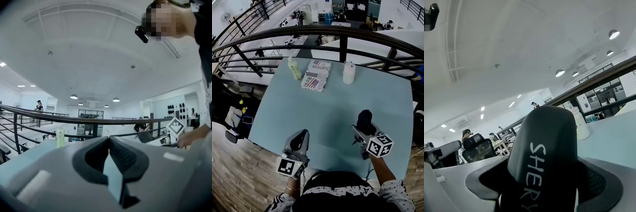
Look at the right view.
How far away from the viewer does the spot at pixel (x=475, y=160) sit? The spot at pixel (x=475, y=160) sits about 105.3 cm away.
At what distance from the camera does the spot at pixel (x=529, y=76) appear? I'd estimate 463.5 cm.
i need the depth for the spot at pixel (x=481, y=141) Estimated at 124.2 cm.
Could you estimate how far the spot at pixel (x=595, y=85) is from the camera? Depth: 45.5 cm.
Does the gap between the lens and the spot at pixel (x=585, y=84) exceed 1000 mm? no
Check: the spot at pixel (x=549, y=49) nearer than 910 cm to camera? yes
